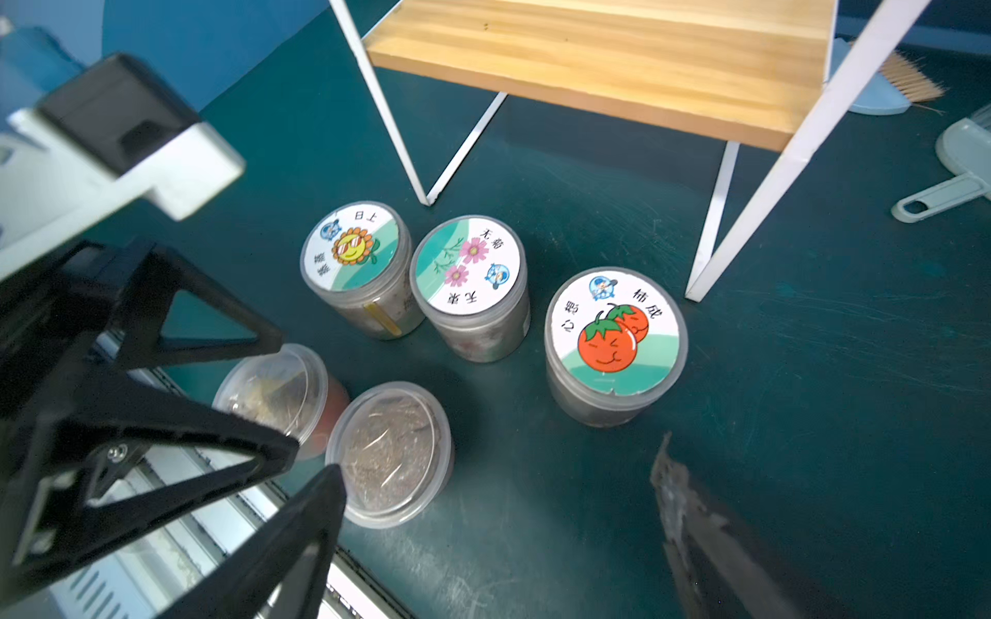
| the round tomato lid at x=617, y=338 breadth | 80 millimetres. |
